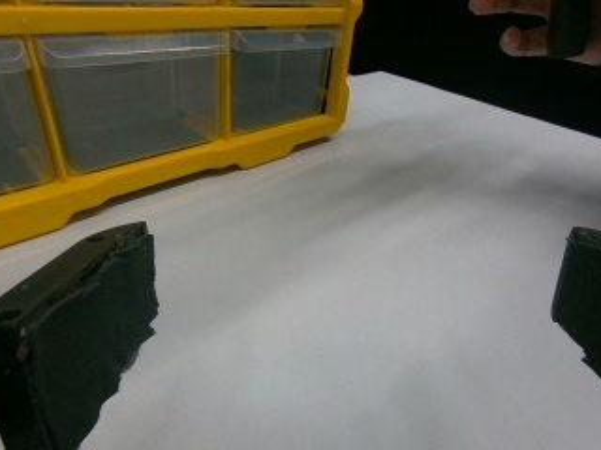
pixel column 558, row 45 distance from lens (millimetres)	263
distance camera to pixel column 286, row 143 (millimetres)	361
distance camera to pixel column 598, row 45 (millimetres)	278
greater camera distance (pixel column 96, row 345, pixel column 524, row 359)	pixel column 524, row 359
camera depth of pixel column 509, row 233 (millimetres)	297
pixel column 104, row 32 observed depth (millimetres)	226
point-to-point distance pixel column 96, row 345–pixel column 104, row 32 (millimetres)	213
